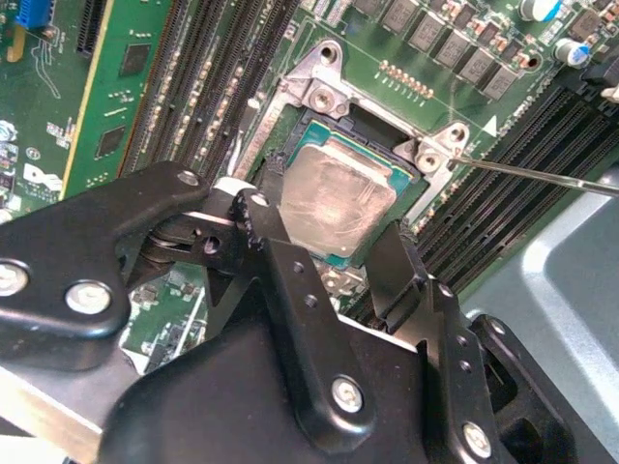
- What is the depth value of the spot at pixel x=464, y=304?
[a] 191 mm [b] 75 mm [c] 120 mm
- [a]
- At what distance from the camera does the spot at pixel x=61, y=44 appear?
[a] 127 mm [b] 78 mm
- [a]
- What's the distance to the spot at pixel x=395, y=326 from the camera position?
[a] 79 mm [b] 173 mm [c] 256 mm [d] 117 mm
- [d]
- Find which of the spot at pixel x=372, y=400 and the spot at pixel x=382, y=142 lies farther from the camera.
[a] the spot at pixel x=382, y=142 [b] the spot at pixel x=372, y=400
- [a]
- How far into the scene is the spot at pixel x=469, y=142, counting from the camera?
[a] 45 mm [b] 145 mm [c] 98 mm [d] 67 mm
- [b]
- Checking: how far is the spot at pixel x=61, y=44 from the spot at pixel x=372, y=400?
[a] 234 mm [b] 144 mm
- [b]
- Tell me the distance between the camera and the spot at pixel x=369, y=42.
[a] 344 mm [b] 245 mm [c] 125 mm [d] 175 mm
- [c]
